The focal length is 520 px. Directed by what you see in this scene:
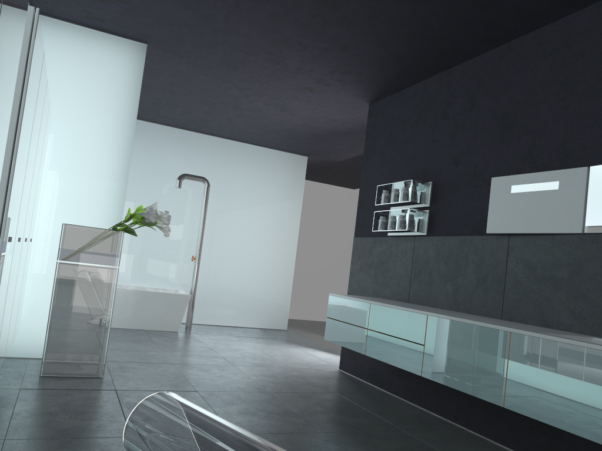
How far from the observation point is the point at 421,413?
5.37 metres

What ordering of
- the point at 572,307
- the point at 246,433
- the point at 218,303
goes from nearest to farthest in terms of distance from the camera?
the point at 246,433 → the point at 572,307 → the point at 218,303

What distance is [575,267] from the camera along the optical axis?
4.11 meters

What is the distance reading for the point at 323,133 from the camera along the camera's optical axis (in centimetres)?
930

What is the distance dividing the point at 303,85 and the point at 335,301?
9.79 feet

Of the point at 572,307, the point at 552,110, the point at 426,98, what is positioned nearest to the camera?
the point at 572,307

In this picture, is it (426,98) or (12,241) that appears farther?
(426,98)

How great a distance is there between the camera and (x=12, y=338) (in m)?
4.43

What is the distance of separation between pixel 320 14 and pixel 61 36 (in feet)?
9.78

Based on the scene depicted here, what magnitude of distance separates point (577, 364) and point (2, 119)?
335 cm

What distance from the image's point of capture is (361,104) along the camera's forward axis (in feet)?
24.6

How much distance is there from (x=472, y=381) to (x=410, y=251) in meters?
2.34

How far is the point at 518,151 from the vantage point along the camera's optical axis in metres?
4.83

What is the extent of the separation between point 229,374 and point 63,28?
4.37m

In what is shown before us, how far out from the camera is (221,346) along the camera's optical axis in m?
8.01

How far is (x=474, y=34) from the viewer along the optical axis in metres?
5.07

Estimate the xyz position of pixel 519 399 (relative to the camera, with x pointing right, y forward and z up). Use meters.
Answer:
(1.49, 3.55, -1.11)

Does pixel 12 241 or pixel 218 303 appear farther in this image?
pixel 218 303

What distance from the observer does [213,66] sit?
6714mm

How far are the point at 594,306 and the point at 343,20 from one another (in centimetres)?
341

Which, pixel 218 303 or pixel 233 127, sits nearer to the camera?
pixel 233 127

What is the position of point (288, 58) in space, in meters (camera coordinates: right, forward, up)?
(-0.15, 6.18, 2.12)

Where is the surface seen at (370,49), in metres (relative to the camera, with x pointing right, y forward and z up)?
(0.76, 5.67, 2.04)
